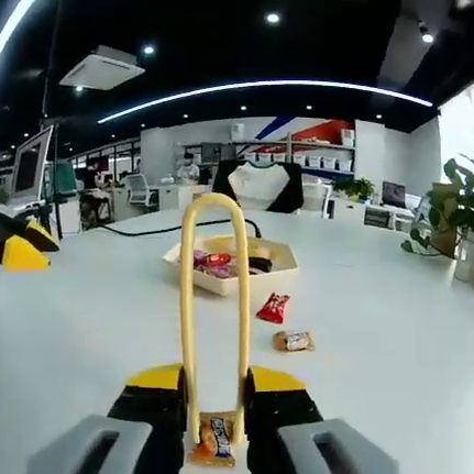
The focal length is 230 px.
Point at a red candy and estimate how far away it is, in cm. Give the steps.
Pixel: (273, 307)
Endpoints: (268, 321), (277, 293)
Size in the image = √((277 - 268)² + (321 - 293)²) = 29 px
Actual size ≈ 3.4 cm
Distance = focal length · actual size / size in the image = 230 · 3.4 / 29 = 27.0 cm
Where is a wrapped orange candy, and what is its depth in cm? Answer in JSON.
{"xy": [212, 438], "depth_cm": 10.9}
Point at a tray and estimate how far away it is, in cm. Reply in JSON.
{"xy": [277, 272], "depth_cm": 28.8}
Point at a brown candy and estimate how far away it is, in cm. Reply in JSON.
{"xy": [293, 341], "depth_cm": 19.6}
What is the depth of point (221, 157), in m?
3.649
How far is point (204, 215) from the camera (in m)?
0.902
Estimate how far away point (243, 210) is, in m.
1.047
